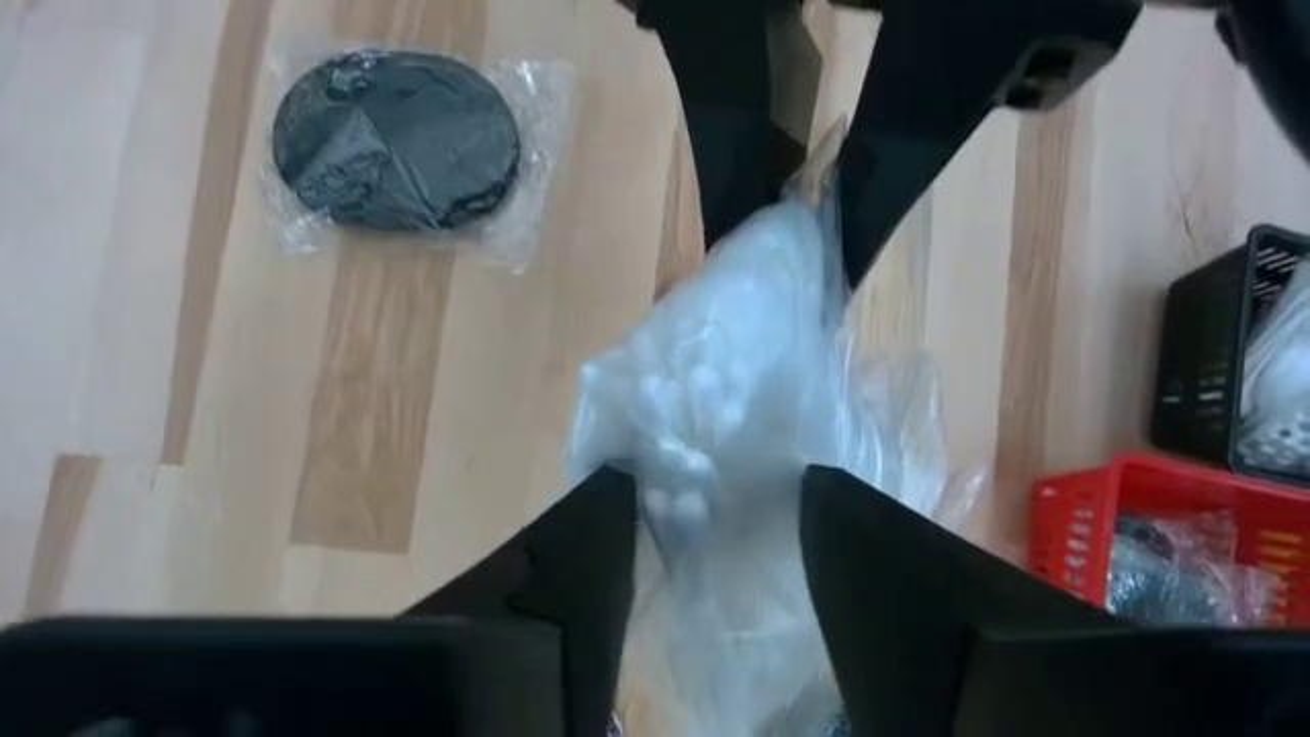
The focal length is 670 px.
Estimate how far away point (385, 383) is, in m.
0.274
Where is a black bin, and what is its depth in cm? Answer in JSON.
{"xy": [1220, 297], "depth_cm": 30.1}
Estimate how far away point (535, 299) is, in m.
0.288
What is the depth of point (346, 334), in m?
0.273
